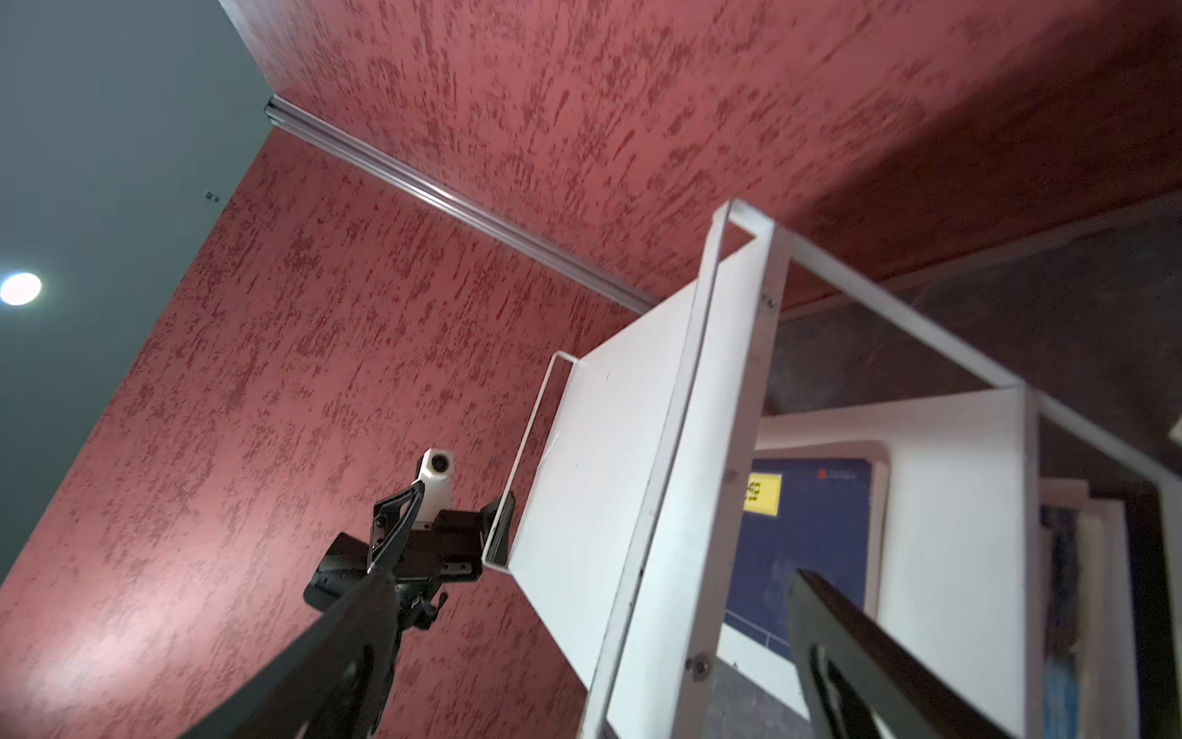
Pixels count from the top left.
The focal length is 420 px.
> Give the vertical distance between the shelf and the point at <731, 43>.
Its height is 0 mm.
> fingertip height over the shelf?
The drop is 51 mm.
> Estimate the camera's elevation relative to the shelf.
The camera is at 92 mm.
